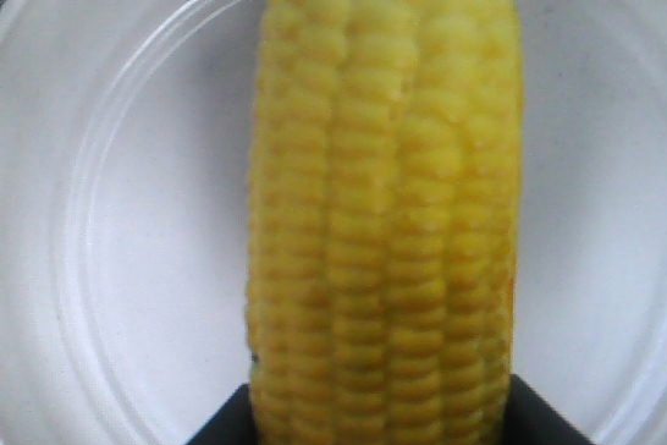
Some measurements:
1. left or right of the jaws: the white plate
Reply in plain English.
Right, that's it.
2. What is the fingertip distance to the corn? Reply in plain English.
2.3 in away.
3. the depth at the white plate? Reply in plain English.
Estimated at 6.0 in.
